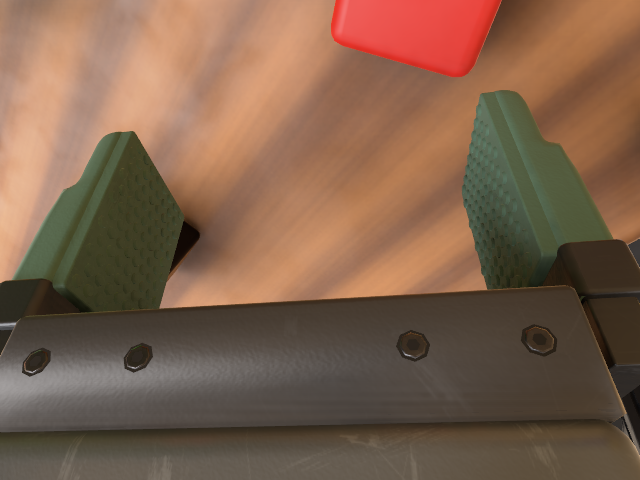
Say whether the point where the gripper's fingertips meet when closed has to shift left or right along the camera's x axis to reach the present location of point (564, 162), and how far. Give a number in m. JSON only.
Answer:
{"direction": "right", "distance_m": 0.055}

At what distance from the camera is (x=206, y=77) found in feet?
0.625

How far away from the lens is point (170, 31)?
0.183m

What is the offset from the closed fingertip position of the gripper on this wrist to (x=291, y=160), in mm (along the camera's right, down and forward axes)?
(-11, -15, 75)

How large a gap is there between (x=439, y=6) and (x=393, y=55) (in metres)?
0.017

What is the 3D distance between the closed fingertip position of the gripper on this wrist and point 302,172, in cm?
7.8

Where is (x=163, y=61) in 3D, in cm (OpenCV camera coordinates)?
(-7.1, -8.1, 19.1)

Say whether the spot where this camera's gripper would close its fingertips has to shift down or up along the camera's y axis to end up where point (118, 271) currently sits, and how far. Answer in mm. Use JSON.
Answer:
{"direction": "down", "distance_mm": 31}

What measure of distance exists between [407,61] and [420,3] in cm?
1.6

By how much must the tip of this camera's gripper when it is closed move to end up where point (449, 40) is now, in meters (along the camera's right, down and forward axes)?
(0.040, -0.033, -0.010)

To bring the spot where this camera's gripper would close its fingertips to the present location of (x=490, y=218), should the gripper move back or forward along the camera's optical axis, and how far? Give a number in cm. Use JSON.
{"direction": "back", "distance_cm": 2.4}

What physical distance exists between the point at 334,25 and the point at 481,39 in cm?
4.2

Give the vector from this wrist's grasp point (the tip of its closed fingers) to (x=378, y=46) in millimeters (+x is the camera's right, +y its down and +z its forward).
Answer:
(20, -34, -5)

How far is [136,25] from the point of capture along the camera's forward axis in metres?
0.185

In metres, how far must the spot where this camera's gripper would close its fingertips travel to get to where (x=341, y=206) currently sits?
0.084

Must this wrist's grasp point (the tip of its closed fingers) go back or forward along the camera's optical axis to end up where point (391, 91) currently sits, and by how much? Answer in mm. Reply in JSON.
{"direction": "forward", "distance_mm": 45}

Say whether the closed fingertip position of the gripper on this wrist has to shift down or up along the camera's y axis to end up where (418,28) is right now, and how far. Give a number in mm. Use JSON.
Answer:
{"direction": "up", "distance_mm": 36}

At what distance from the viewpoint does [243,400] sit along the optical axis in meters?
0.061

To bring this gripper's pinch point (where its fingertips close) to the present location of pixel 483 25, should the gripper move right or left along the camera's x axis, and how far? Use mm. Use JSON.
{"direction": "right", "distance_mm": 48}

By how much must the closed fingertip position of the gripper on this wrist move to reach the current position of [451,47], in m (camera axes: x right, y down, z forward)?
(0.041, -0.031, -0.009)
